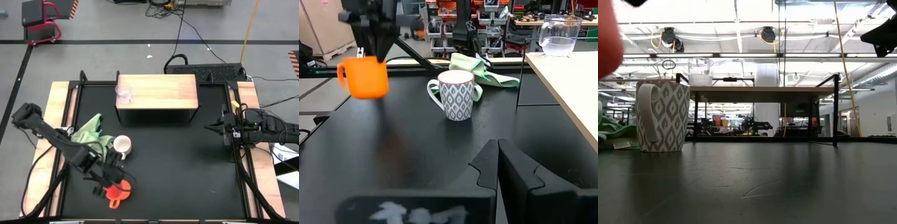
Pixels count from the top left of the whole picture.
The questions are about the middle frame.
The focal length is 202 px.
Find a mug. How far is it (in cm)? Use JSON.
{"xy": [367, 76], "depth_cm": 43.4}
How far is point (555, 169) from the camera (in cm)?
36.9
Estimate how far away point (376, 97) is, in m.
0.467
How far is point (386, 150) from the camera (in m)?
0.410
